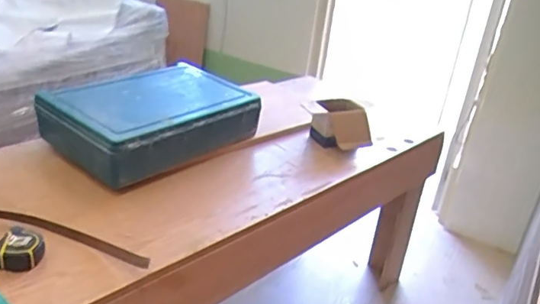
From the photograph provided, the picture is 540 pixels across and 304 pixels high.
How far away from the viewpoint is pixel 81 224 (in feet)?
3.449

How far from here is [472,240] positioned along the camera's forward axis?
259.9 cm

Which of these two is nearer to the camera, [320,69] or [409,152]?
[409,152]

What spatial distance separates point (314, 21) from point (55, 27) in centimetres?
122.0

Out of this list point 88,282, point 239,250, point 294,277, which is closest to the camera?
point 88,282

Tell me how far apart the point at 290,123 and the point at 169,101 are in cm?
38.3

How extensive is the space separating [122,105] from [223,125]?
0.253 meters

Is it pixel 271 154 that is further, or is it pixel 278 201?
pixel 271 154

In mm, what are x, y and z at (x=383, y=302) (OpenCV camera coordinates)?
(447, 592, 2003)

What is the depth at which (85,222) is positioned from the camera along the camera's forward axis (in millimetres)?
1052

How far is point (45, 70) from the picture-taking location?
2030mm

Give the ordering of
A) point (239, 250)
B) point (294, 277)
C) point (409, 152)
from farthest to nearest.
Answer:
point (294, 277)
point (409, 152)
point (239, 250)

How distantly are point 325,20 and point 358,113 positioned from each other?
35.66 inches

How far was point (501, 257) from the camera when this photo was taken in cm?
242.3

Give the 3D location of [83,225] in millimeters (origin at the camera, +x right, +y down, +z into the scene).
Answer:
(-386, 152, 1047)

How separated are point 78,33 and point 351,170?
155.1 centimetres

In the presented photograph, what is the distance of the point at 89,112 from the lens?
1190 millimetres

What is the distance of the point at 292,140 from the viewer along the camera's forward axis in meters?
1.550

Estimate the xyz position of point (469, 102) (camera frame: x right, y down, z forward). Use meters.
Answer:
(0.920, -0.227, 2.340)

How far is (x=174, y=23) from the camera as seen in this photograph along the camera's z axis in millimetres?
2770

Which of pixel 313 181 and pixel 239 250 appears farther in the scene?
pixel 313 181

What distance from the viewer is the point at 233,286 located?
0.976 metres

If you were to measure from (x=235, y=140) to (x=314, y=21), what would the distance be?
1.124 meters
